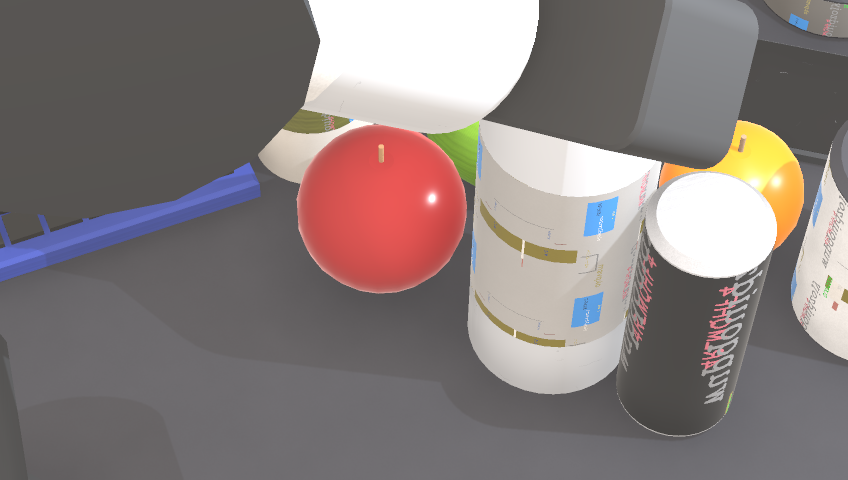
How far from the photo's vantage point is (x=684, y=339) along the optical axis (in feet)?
2.655

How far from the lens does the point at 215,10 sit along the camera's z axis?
396mm

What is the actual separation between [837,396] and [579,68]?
0.416 m

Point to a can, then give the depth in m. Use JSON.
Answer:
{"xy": [693, 301], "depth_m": 0.786}

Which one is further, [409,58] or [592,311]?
[592,311]

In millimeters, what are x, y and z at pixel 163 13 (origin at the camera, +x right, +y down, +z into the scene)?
(-52, -46, 393)

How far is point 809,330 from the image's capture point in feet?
2.960

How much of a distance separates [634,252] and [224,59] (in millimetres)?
435

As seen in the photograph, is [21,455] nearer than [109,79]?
No

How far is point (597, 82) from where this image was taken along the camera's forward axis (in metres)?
0.516

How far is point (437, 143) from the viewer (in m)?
0.925

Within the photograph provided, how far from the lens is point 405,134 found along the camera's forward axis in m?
0.890

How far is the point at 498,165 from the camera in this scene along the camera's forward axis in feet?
2.548

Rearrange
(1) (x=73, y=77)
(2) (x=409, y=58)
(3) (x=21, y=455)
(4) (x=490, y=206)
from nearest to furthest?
(1) (x=73, y=77) < (2) (x=409, y=58) < (3) (x=21, y=455) < (4) (x=490, y=206)

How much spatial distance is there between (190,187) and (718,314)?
395 millimetres

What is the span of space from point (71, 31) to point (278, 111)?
0.055m

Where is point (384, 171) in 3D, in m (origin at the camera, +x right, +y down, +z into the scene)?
(-0.018, -0.031, 0.871)

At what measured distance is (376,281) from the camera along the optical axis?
0.883 meters
